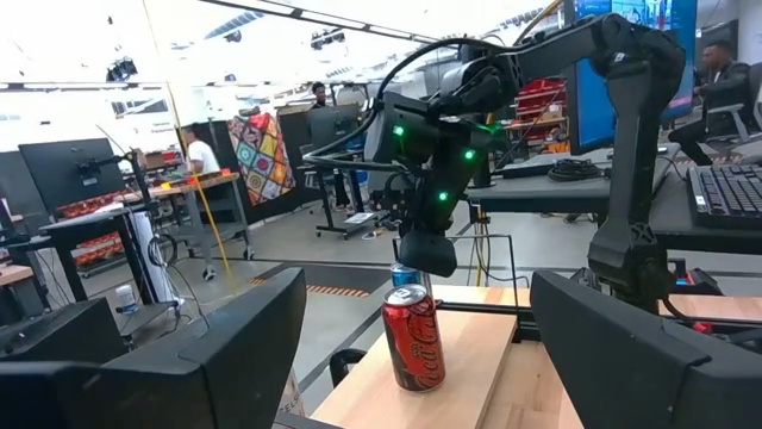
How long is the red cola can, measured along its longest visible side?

13.2 cm.

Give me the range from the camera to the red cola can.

45.1 cm.

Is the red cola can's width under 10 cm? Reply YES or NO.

YES.

